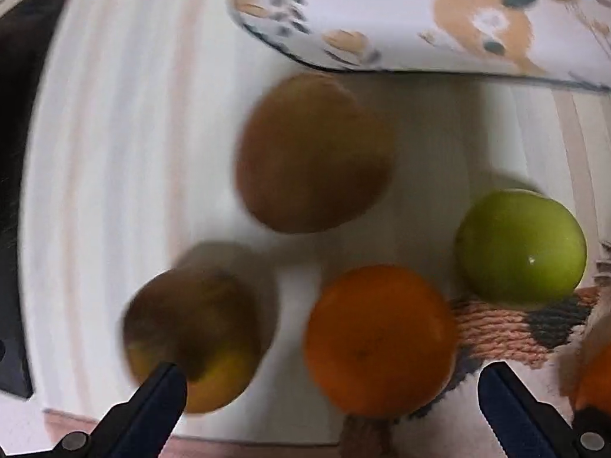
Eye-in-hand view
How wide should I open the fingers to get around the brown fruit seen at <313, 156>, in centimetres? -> 5.7 centimetres
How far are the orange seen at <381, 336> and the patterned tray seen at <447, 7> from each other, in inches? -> 7.2 inches
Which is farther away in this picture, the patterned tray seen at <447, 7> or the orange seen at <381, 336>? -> the patterned tray
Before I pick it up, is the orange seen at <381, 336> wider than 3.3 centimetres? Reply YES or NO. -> YES
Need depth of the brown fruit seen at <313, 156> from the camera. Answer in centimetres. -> 11.7 centimetres
